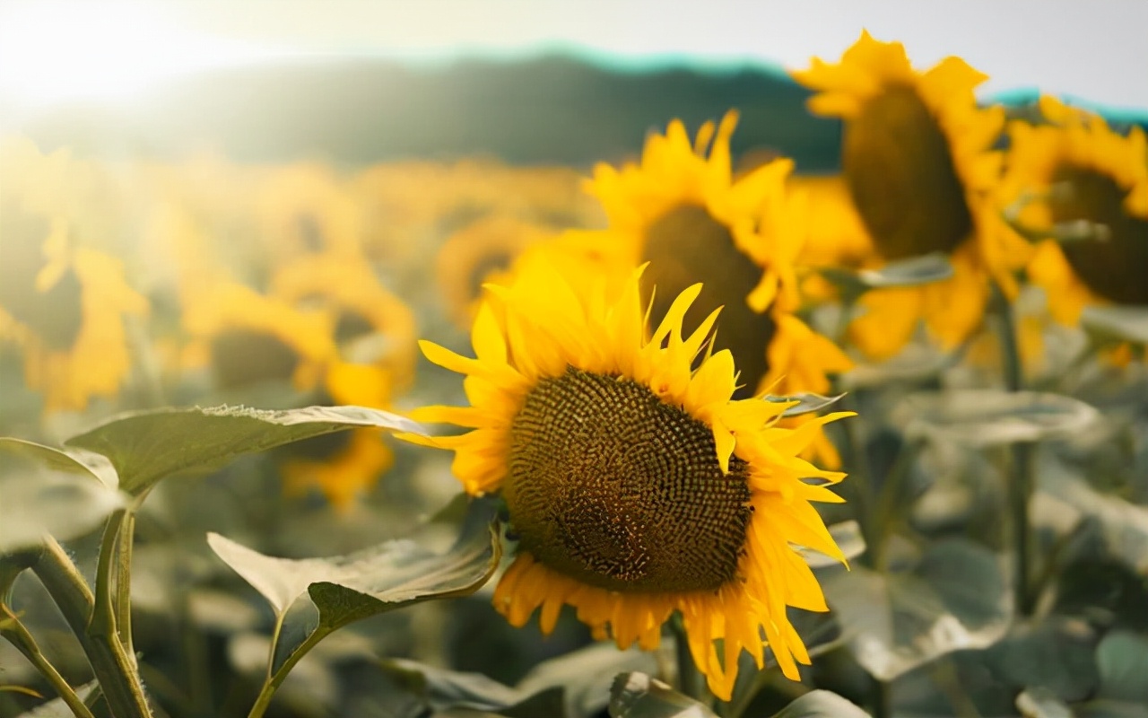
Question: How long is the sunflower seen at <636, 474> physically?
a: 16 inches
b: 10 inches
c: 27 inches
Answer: b: 10 inches

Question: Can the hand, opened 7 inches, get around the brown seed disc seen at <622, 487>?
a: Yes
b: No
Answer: a: Yes

